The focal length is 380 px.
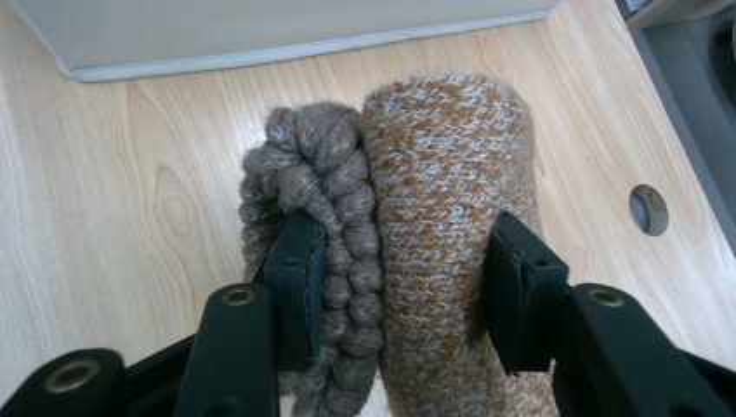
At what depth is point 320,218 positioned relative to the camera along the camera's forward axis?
3.69 inches

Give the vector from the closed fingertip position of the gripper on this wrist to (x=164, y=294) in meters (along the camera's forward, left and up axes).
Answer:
(0.100, 0.124, -0.040)

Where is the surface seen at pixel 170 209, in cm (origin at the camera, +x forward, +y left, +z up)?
(22.3, 11.6, 0.0)

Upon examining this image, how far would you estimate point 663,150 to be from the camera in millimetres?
366

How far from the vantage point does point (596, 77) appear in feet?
1.176

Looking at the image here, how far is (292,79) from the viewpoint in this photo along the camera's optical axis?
10.39 inches

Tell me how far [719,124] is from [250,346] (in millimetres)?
1777

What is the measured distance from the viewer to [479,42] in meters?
0.323

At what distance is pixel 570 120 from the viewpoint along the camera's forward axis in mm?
336

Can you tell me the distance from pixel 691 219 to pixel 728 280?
0.065 meters

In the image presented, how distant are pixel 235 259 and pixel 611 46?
40.7cm

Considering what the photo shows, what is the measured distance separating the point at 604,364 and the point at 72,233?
0.247 metres

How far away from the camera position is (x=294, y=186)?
0.313ft

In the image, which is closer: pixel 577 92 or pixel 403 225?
pixel 403 225

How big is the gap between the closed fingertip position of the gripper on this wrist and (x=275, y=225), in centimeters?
4.1

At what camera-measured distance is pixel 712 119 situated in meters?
1.289

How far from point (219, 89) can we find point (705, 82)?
1.722m

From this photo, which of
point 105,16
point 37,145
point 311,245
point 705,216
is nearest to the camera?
point 311,245

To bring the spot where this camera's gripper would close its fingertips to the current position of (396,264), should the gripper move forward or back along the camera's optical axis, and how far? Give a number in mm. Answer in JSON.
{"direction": "back", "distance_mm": 25}

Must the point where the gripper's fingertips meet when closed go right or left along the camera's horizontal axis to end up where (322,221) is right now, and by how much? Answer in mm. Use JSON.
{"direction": "left", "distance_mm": 20}

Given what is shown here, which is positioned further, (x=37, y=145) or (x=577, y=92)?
(x=577, y=92)

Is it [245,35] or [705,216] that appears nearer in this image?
[245,35]

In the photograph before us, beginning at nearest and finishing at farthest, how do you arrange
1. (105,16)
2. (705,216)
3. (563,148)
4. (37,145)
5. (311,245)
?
1. (311,245)
2. (105,16)
3. (37,145)
4. (563,148)
5. (705,216)

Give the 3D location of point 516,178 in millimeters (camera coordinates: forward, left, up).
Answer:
(96, -38, 8)

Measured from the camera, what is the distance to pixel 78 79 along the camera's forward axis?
0.219 meters

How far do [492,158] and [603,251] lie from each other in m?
0.287

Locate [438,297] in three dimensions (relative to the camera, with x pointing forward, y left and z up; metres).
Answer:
(0.084, -0.016, -0.020)
